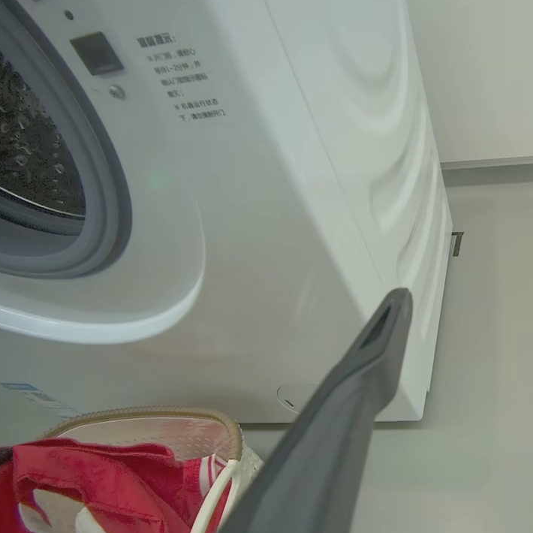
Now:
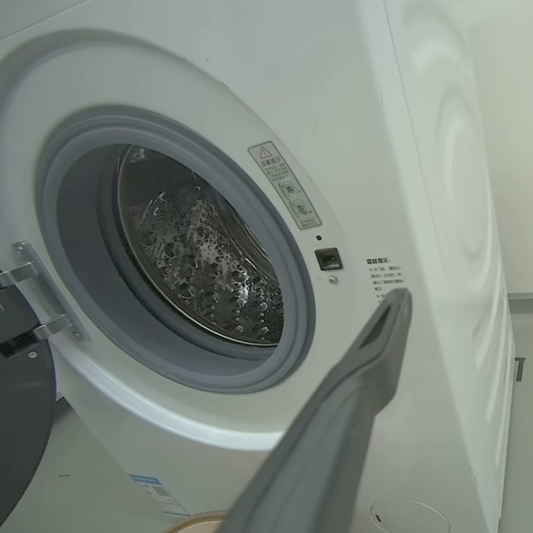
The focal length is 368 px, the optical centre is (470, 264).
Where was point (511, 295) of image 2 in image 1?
[445, 163]
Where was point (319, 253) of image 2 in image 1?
[78, 44]
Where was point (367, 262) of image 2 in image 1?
[140, 44]
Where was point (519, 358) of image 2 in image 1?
[456, 232]
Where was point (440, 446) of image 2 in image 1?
[333, 322]
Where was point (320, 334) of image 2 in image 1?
[135, 185]
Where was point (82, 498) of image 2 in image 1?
out of view
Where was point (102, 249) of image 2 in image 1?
out of view
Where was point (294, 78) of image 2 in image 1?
out of view
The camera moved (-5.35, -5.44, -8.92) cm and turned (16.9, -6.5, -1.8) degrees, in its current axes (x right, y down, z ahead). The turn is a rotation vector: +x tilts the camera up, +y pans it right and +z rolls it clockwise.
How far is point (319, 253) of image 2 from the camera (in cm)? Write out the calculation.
Same point in image 1: (78, 44)
Lens distortion: too large to triangulate
Depth ≈ 32.3 cm
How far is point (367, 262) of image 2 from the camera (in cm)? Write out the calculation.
Same point in image 1: (140, 44)
Lens distortion: too large to triangulate
Depth ≈ 30.1 cm
